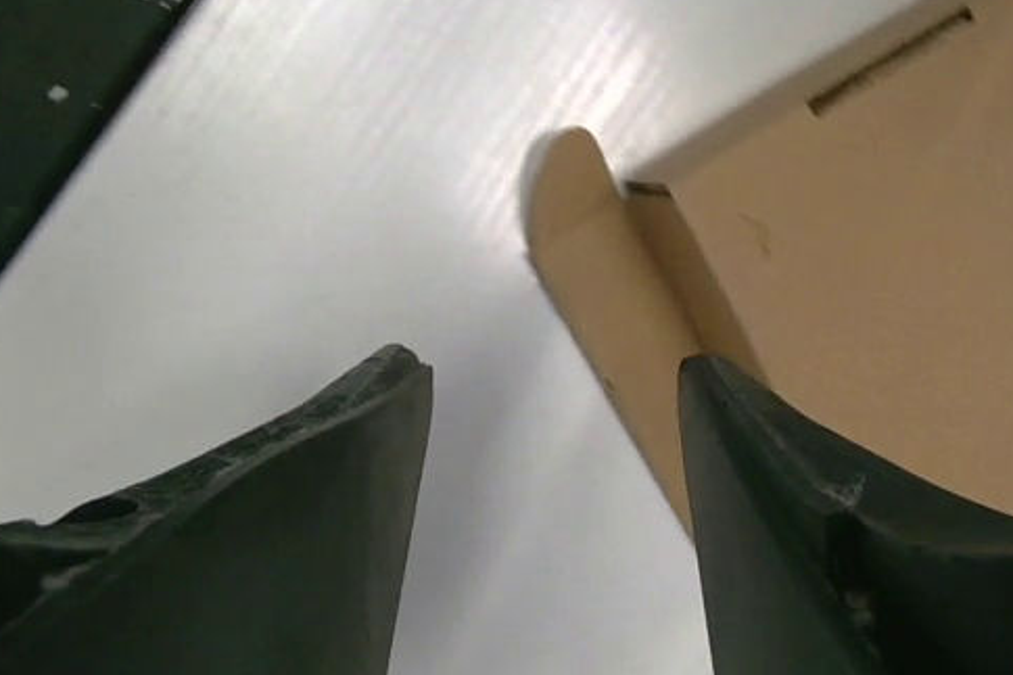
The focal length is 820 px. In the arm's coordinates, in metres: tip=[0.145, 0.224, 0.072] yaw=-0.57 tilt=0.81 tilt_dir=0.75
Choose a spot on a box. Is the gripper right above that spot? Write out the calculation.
Box: at (934, 237)
Going straight down, the gripper lands at: (492, 317)
Offset right in the picture ≈ 0.104 m
Offset up in the picture ≈ 0.023 m
Picture right, in the arm's axes = (cos(yaw), sin(yaw)) = (cos(-0.57), sin(-0.57)) = (0.842, -0.540)
Picture up, in the arm's axes = (-sin(yaw), cos(yaw)) = (0.540, 0.842)
Move = offset right · picture right + offset up · picture up = 0.104 · (0.842, -0.540) + 0.023 · (0.540, 0.842) = (0.100, -0.037) m
New position = tip + move = (0.145, 0.224) + (0.100, -0.037) = (0.245, 0.187) m
Distance to move = √(0.100² + (-0.037)²) = 0.107 m
Lined up (within 0.02 m)? 0.107 ≥ 0.02, so no
